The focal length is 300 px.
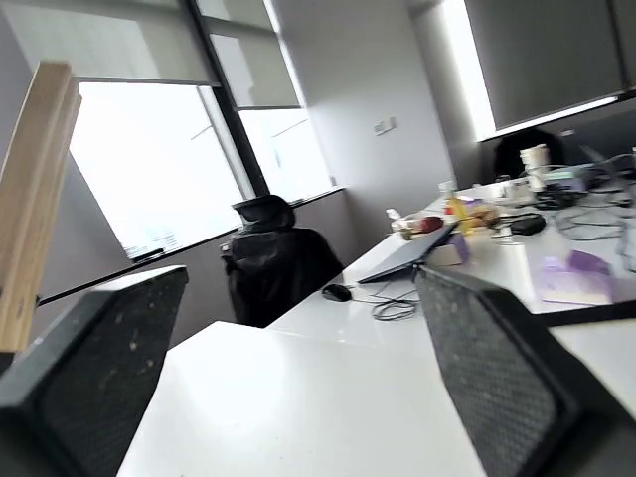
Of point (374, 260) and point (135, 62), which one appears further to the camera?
point (135, 62)

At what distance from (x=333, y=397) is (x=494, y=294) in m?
0.48

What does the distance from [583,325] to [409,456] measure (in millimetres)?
359

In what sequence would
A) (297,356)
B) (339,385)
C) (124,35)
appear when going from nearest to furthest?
(339,385) → (297,356) → (124,35)

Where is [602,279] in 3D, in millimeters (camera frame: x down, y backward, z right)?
(39, -518, 508)

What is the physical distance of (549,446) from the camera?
0.05 meters

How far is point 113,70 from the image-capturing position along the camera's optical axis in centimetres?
155.1

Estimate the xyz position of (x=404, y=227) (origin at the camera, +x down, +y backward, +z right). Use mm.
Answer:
(-127, -1274, 408)

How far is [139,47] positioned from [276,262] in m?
1.59

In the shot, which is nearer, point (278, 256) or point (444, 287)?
point (444, 287)

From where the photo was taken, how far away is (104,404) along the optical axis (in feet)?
0.20

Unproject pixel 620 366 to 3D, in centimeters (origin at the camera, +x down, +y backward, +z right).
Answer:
(14.0, -38.3, 40.3)

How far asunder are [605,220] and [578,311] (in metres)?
0.52

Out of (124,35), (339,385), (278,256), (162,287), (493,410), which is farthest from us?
(124,35)

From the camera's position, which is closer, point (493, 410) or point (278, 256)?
point (493, 410)

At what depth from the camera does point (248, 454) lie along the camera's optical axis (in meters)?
0.43

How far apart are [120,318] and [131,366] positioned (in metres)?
0.01

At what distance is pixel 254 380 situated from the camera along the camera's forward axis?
0.61m

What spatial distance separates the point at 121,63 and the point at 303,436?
1.98 m

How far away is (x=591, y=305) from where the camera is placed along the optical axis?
1.655 feet

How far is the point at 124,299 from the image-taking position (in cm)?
7.0

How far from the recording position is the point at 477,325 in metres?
0.07

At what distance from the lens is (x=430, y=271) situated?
92 millimetres
